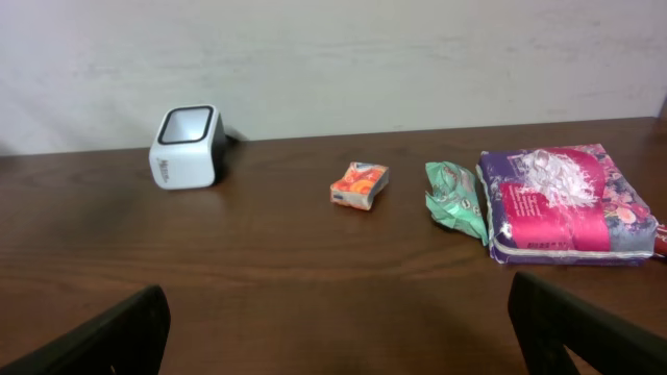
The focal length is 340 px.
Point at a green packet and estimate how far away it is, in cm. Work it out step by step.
Pixel: (452, 204)
Endpoints: (429, 210), (476, 199)
Size in pixels = √((476 - 429)² + (210 - 199)²) = 48 px
Physical size ≈ 5.1 cm
Distance from the camera = focal length × physical size / size in pixels = 340 × 5.1 / 48 = 36.1 cm
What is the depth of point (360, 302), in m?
0.301
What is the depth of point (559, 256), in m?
0.302
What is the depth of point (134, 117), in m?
0.610
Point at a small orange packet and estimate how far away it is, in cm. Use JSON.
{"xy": [365, 180], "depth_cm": 41.0}
